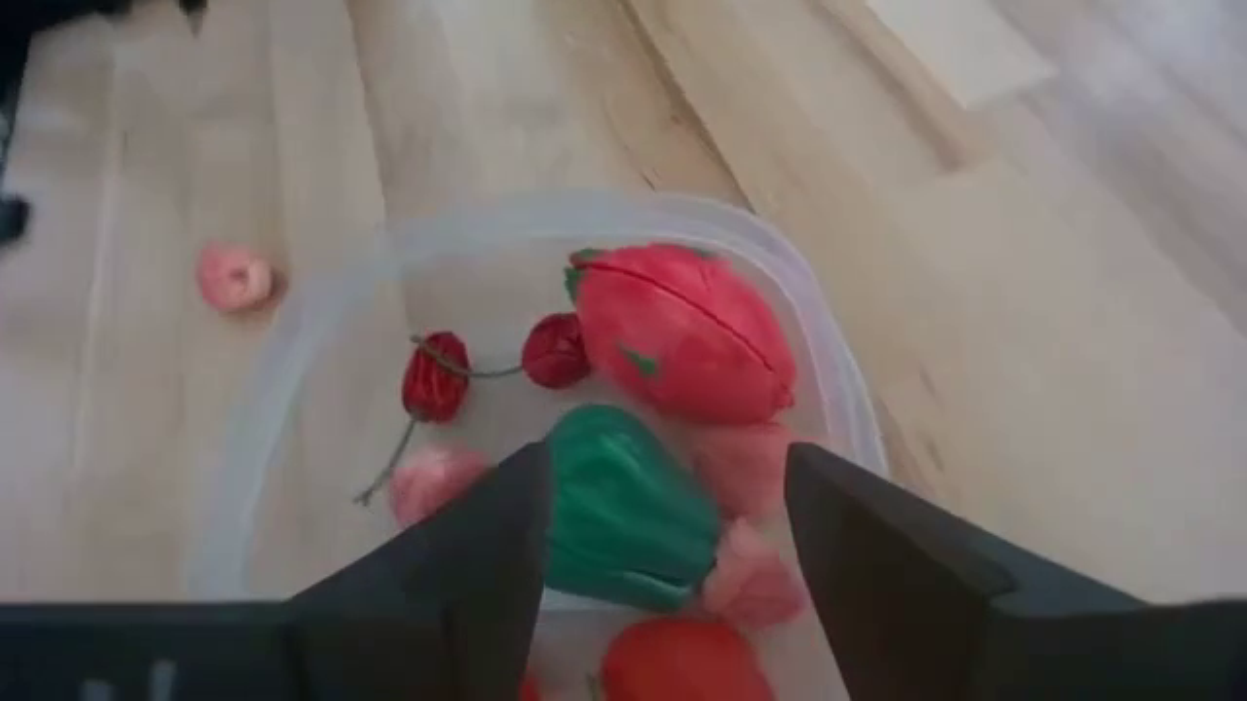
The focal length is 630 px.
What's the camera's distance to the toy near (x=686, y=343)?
That's 16.1 centimetres.
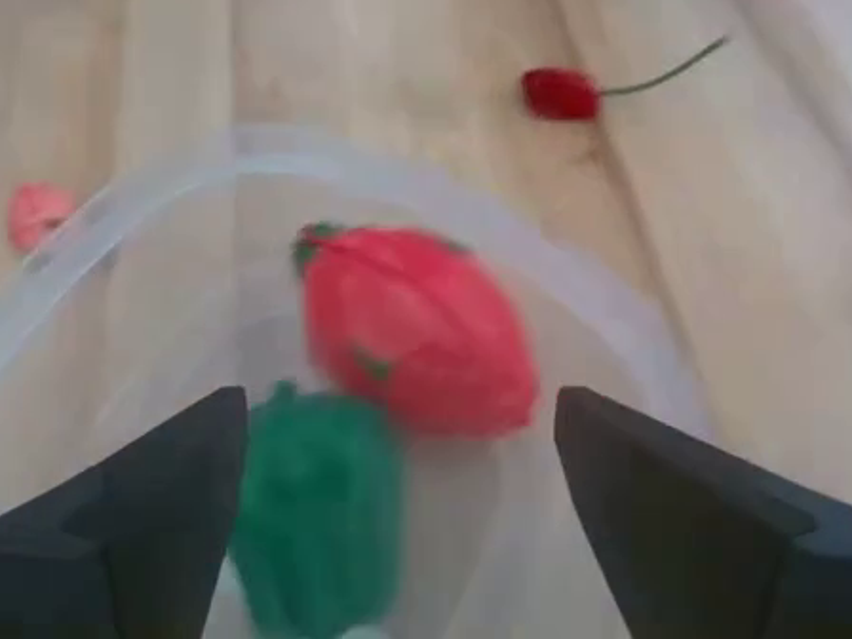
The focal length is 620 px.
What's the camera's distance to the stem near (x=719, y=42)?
That's 23.7 centimetres.
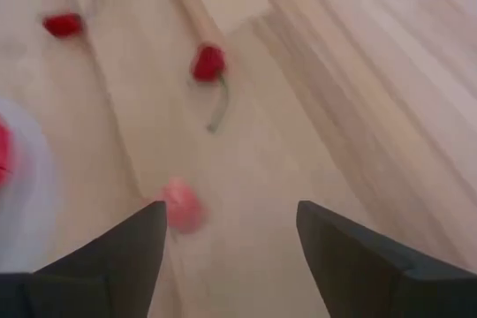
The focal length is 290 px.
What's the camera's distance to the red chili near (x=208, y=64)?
That's 17.9 centimetres.
